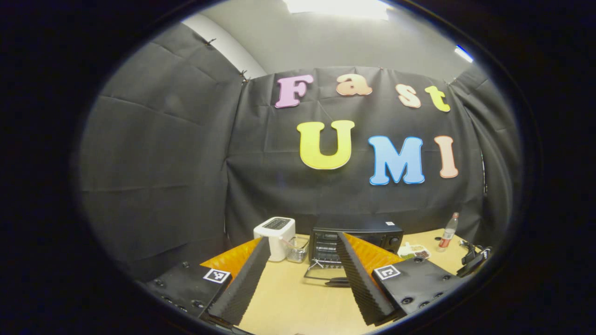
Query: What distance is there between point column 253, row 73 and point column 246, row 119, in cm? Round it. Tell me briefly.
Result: 208 cm or so.
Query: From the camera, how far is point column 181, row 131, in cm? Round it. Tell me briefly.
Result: 64 cm or so.
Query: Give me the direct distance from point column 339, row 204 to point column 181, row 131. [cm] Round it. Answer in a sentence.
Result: I get 105 cm.
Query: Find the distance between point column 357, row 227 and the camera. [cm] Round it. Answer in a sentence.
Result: The camera is 49 cm from point column 357, row 227.
